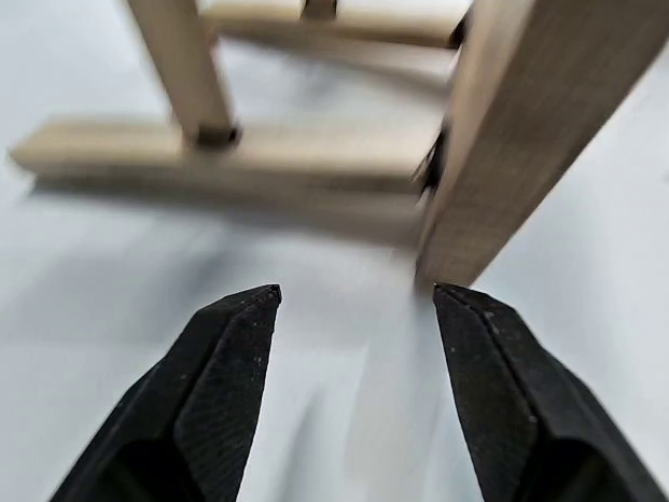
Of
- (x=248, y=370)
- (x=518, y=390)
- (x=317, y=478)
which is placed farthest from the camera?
(x=317, y=478)

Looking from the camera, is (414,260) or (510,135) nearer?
(510,135)

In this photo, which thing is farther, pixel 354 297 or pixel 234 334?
pixel 354 297

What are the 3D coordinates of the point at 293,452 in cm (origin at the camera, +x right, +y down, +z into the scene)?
(-1.4, 6.9, 10.8)

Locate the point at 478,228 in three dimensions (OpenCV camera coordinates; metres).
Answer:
(0.045, -0.007, 0.101)

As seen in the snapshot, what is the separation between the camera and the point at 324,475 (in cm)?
10.3

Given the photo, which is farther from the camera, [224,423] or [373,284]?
[373,284]

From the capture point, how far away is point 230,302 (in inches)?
3.13

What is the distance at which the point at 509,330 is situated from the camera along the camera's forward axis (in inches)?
2.50

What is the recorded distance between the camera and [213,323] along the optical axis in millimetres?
68

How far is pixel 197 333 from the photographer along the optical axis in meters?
0.066

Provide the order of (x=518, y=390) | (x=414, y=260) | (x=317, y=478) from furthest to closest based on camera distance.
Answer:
(x=414, y=260) → (x=317, y=478) → (x=518, y=390)

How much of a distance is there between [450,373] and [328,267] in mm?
76

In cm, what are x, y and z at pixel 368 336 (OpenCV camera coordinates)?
(1.4, 3.5, 12.9)

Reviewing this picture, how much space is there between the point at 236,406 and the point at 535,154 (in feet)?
0.292

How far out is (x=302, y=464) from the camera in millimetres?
106

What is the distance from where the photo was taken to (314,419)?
113mm

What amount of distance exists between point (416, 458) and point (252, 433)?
61 mm

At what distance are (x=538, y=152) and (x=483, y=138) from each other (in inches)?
0.51

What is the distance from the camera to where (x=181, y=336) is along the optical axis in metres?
0.065

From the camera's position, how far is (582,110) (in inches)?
2.74
